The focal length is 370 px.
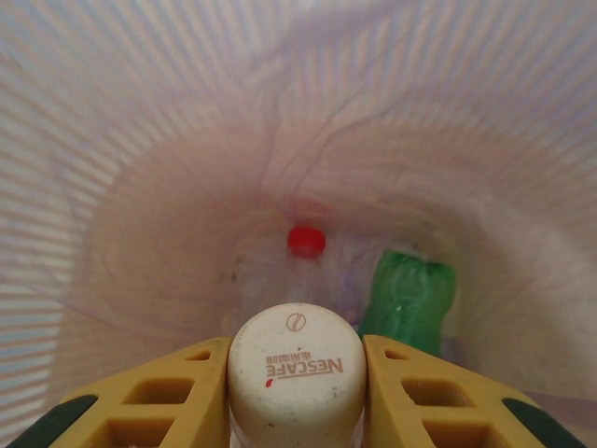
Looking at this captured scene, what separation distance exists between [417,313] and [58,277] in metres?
0.223

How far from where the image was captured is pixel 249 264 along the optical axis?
0.341m

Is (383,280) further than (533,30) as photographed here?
Yes

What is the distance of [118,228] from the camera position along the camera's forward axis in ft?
0.553

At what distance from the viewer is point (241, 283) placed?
1.109 feet

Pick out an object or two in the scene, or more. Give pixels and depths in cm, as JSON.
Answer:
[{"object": "red-capped bottle", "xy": [306, 241], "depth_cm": 30.3}, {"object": "white Nescafe cap", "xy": [297, 383], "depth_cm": 7.4}, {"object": "green bottle", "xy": [410, 299], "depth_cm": 26.9}]

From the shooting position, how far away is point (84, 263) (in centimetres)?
15.5

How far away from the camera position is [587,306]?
6.11 inches

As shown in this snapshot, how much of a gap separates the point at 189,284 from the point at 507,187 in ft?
0.663

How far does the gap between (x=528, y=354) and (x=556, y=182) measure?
10.9cm

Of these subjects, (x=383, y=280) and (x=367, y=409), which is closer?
(x=367, y=409)

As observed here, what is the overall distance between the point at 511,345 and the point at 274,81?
207 millimetres

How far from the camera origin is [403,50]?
0.097m

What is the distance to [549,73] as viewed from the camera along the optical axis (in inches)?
3.83

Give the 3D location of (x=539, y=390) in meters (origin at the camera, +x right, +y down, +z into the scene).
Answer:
(0.127, 0.088, 0.191)

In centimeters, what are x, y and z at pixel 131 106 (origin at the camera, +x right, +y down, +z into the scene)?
(-5.1, -3.5, 11.2)

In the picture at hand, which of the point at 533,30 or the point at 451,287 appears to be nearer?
the point at 533,30

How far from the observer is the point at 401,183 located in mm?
192
